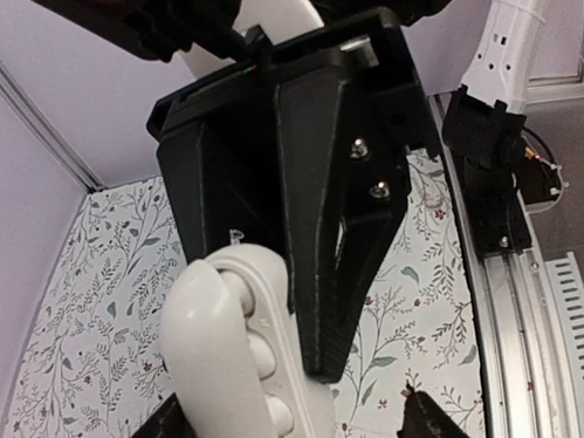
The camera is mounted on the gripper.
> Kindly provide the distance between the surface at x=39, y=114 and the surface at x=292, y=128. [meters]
Roughly 0.804 m.
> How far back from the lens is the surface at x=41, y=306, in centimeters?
Roughly 63.0 cm.
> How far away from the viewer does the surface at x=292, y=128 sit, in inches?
Roughly 4.0 in.
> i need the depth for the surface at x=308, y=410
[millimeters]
Roughly 87 mm.
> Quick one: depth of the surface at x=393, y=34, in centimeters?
Roughly 11.0 cm.
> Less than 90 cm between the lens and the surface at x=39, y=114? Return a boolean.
True
